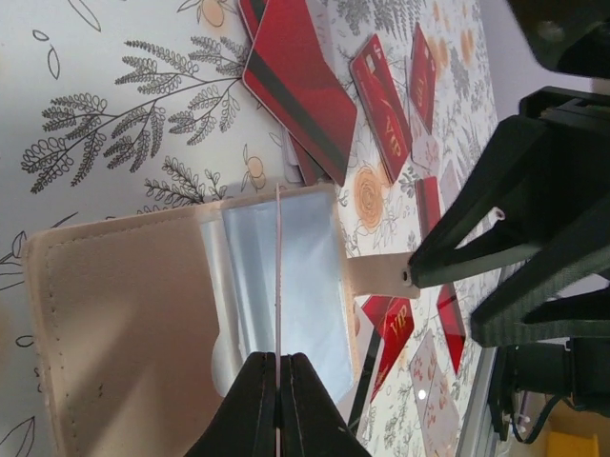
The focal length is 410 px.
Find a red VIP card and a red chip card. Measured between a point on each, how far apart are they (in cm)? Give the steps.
Red VIP card: pixel (369, 64), depth: about 26.1 cm
Red chip card: pixel (422, 73), depth: about 35.3 cm
Offset in the image plane: about 7.4 cm
Depth offset = 35.3 - 26.1 = 9.2 cm
Straight-line distance = sqrt(offset in the image plane^2 + depth offset^2) = sqrt(7.4^2 + 9.2^2) = 11.8 cm
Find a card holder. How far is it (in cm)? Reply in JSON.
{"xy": [147, 283], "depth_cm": 10.7}
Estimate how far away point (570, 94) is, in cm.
16.9
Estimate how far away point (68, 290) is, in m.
0.088
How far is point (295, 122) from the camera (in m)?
0.190
